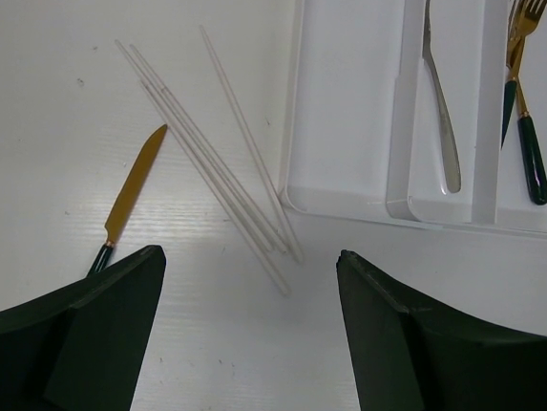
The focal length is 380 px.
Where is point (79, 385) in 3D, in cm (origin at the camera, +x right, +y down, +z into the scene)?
(-4.5, 4.1, 8.3)

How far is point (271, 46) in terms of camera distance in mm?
347

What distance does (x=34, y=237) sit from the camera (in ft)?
1.035

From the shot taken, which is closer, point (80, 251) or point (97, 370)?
point (97, 370)

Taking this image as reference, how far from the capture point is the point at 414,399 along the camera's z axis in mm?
73

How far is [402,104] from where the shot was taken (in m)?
0.344

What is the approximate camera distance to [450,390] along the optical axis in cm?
5.9

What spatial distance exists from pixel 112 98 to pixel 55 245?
137mm

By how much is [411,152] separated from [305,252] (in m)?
0.125

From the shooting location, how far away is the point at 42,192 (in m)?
0.318

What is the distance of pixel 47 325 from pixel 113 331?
31 millimetres

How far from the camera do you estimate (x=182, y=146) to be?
333 millimetres

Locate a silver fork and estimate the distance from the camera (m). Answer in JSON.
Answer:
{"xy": [440, 107], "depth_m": 0.353}

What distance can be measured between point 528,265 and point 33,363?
0.414m

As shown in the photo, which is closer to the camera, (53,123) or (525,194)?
(53,123)

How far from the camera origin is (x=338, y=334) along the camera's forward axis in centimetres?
33.9

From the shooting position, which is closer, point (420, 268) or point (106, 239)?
point (106, 239)

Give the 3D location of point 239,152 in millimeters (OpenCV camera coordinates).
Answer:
(-31, -48, 339)
